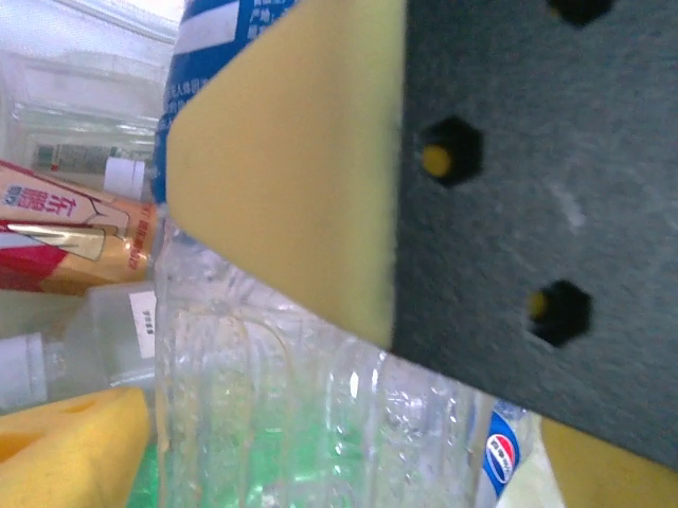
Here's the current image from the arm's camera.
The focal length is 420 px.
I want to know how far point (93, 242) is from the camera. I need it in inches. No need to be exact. 8 inches.
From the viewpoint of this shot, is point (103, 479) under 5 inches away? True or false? true
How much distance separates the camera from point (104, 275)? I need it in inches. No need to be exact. The depth is 8 inches.
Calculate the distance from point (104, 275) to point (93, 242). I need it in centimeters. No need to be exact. It comes to 2 centimeters.
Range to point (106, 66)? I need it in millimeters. About 270 millimeters.
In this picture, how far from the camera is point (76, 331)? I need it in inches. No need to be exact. The depth is 7 inches.
